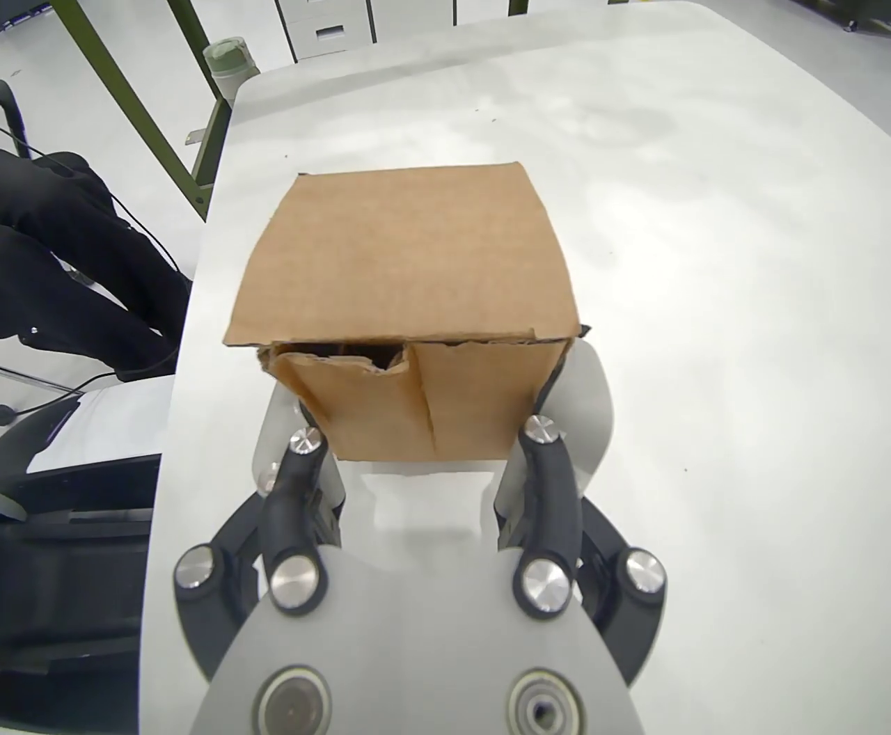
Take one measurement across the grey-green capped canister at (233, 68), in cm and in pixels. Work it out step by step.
Physical span: about 8.3 cm
Edge pixels: (213, 79), (254, 59)
Span in pixels = sqrt((254 - 213)^2 + (79 - 59)^2) = 46 px
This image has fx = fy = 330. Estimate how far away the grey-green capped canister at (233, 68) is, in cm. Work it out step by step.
Distance = focal length * physical span / span in pixels = 330 * 8.3 / 46 = 59.5 cm
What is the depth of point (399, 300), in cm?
7.4
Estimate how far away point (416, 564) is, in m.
0.143
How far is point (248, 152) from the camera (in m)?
0.306
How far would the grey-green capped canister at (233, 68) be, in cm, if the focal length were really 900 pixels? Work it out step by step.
Distance = focal length * physical span / span in pixels = 900 * 8.3 / 46 = 162.4 cm
